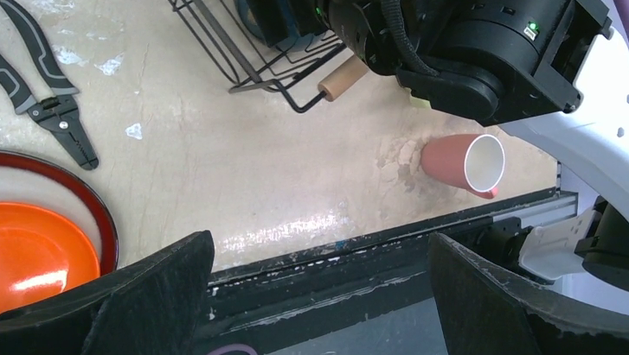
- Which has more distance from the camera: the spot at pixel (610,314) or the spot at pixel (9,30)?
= spot at pixel (9,30)
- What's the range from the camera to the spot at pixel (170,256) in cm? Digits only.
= 11.3
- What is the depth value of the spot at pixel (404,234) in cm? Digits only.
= 59.3
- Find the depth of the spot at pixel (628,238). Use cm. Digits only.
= 28.8
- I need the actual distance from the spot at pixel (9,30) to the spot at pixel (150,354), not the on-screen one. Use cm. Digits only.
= 39.9
